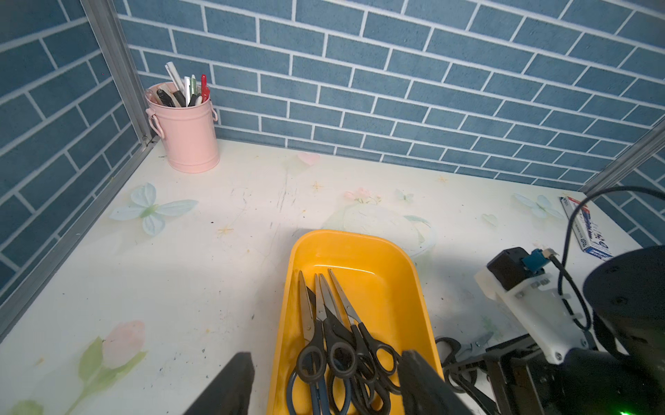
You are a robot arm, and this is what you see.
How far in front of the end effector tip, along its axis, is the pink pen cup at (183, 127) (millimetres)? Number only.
355
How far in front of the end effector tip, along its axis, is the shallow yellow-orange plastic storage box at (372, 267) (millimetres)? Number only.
227
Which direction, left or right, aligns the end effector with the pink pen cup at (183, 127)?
left
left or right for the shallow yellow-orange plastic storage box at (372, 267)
right
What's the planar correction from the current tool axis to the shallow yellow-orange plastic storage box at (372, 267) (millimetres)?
right: 73 / down: 131
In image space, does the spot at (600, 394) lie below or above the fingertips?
below
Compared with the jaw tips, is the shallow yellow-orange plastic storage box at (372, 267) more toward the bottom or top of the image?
top
